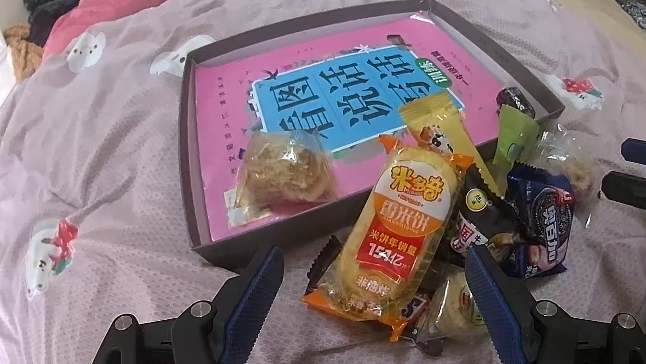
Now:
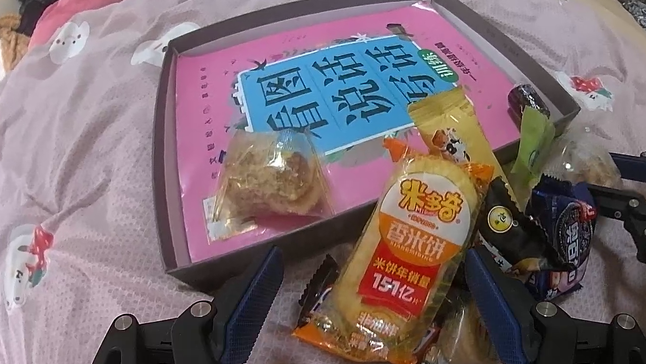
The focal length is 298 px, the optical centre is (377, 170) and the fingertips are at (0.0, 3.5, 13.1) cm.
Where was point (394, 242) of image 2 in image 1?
[386, 217]
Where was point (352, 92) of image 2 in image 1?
[355, 98]
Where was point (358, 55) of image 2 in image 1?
[361, 64]
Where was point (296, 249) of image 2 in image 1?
[305, 230]
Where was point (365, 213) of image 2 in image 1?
[364, 197]
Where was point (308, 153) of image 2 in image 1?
[316, 150]
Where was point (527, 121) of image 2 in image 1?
[505, 118]
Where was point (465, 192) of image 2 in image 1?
[446, 177]
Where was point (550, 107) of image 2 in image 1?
[536, 107]
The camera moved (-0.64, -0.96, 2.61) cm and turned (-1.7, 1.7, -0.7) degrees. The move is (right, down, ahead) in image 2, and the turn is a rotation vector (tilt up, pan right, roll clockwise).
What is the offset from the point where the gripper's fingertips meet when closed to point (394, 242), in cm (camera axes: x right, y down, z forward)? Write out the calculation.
Match in image 1: (386, 217)
Lens distortion: small
Without the rotation = (386, 217) rotated by (1.7, -1.7, 0.7) degrees = (377, 208)
Parallax in y = 208 - 242 = -34 px
Pixels from centre = 208 - 170 = 38 px
Depth = (focal length * move down - pixels from centre * move ahead) / parallax = (298 * (-0.96) - 38 * 2.61) / (-34) = (-286.08 - 99.18) / (-34) = -385.26 / (-34) = 11.3 cm
Right of the camera = (x - centre x) * depth / focal length = (394 - 377) * 11.3 / 298 = 0.6 cm
Down from the camera = (y - centre y) * depth / focal length = (242 - 170) * 11.3 / 298 = 2.7 cm
From the fingertips = (right, down, depth) - fingertips = (0.6, 2.7, 11.3) - (0.0, 3.5, 13.1) = (0.6, -0.8, -1.8) cm
Would closing now pinch that exact spot? maybe
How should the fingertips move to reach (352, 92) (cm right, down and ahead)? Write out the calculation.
Match in image 1: (355, 98)
Lens distortion: small
Without the rotation = (355, 98) rotated by (1.7, -1.7, 0.7) degrees = (347, 88)
Parallax in x = 347 - 352 = -5 px, too small to triangulate
Estimated depth ≈ 22.1 cm
Right of the camera = (x - centre x) * depth / focal length = (352 - 377) * 22.1 / 298 = -1.9 cm
Down from the camera = (y - centre y) * depth / focal length = (92 - 170) * 22.1 / 298 = -5.8 cm
From the fingertips = (right, down, depth) - fingertips = (-1.9, -5.8, 22.1) - (0.0, 3.5, 13.1) = (-1.9, -9.3, 9.0) cm
Would closing now pinch that exact spot? no
